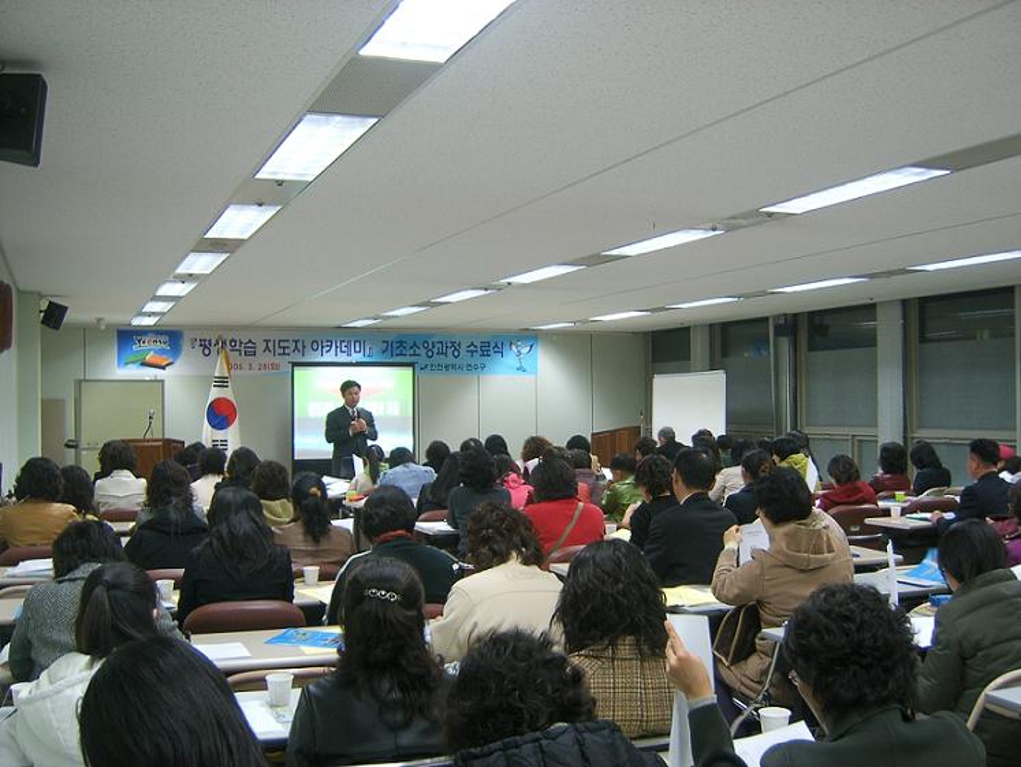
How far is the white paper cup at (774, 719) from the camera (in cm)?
245.7
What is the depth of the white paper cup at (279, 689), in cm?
285.5
